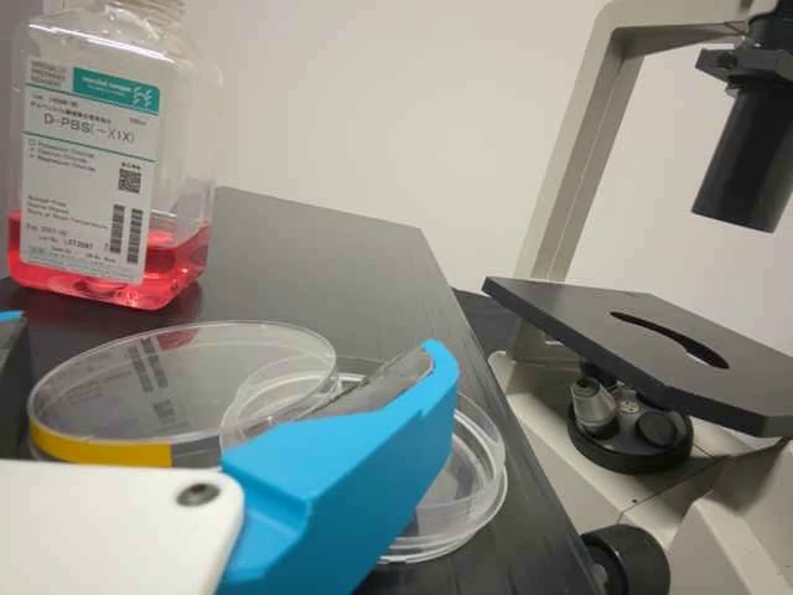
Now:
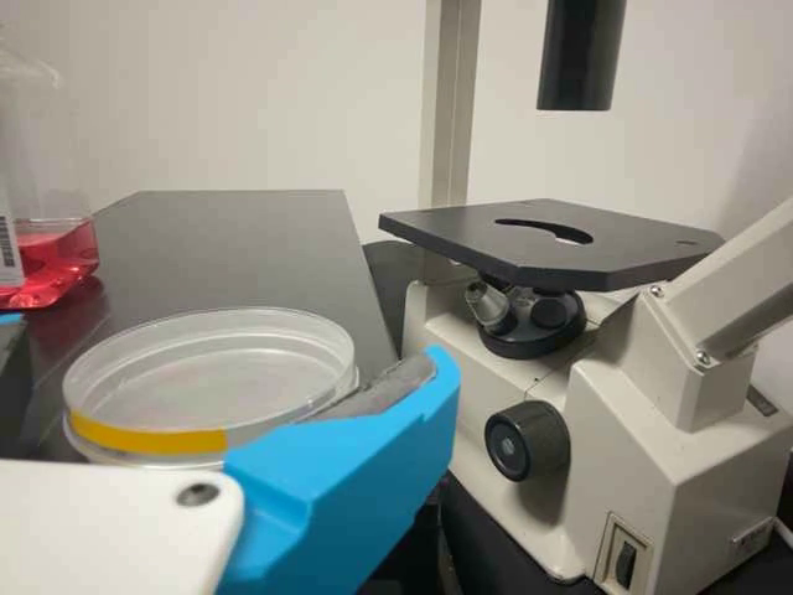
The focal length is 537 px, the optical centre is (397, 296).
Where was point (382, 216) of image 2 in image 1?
[488, 279]
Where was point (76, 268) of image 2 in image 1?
[185, 270]
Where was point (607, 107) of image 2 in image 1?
[773, 230]
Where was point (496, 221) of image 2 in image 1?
[611, 313]
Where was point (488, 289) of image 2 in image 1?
[600, 389]
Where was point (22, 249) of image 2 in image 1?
[150, 246]
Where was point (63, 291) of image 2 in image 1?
[175, 295]
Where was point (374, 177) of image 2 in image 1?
[441, 220]
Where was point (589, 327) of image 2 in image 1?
[694, 454]
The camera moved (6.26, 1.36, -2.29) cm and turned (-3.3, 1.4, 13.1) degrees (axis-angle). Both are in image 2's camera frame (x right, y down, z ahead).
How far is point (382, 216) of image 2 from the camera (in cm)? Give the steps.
Same point in image 1: (488, 279)
Lens distortion: small
Without the rotation = (488, 279) rotated by (3.3, -1.4, -13.1) degrees = (465, 230)
Disparity in x = 465 - 382 = 83 px
Pixels from centre = 465 - 397 = 68 px
Depth = (focal length * move right - pixels from centre * move ahead) / disparity = (537 * 6.26 - 68 * (-2.29)) / 83 = (3361.62 - (-155.72)) / 83 = 3517.34 / 83 = 42.4 cm
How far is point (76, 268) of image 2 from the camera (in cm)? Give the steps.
Same point in image 1: (185, 270)
Lens distortion: small
Without the rotation = (185, 270) rotated by (3.3, -1.4, -13.1) degrees = (165, 290)
Disparity in x = 165 - 76 = 89 px
Pixels from centre = 165 - 397 = -232 px
Depth = (focal length * move right - pixels from centre * move ahead) / disparity = (537 * 6.26 - (-232) * (-2.29)) / 89 = (3361.62 - 531.28) / 89 = 2830.34 / 89 = 31.8 cm
